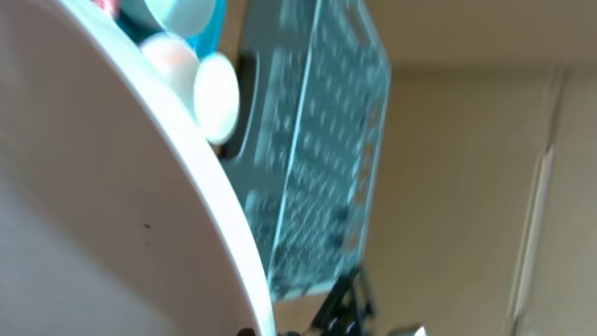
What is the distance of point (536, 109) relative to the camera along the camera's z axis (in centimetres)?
102.1

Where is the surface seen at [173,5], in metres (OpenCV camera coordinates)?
(-0.127, -0.164, 0.438)

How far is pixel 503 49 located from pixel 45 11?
1046 millimetres

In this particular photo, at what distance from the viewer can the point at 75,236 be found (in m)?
0.111

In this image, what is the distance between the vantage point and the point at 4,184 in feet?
0.369

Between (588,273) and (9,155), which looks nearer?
(9,155)

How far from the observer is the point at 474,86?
3.543ft

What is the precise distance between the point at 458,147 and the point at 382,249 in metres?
0.305

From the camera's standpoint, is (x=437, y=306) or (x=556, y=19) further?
(x=437, y=306)

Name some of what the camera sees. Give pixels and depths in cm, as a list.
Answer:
- plate [3,222]: 11.6 cm

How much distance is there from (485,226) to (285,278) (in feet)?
1.834

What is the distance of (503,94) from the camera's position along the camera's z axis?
3.451ft

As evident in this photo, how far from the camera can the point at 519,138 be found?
3.345 feet

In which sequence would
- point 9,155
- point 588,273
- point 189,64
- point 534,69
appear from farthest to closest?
point 534,69 > point 588,273 > point 189,64 > point 9,155

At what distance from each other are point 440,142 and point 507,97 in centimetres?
17.9

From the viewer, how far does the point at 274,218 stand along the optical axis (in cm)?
53.6

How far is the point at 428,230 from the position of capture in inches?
40.84

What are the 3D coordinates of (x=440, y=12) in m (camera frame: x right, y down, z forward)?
(0.278, -0.304, 0.885)
